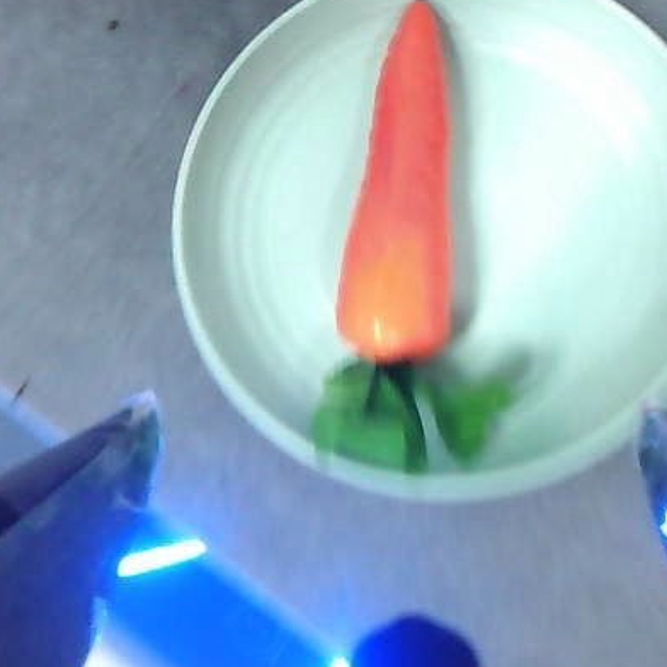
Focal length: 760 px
sideways offset of the carrot @ (397, 259) from fingertips: Left by 0.1 centimetres.
left or right from the jaws to the plate @ (594, 199): Right.
the carrot @ (397, 259) approach-axis distance ahead of gripper: 12.5 centimetres.
approach-axis distance from the gripper tips to the plate @ (594, 199): 16.3 centimetres.
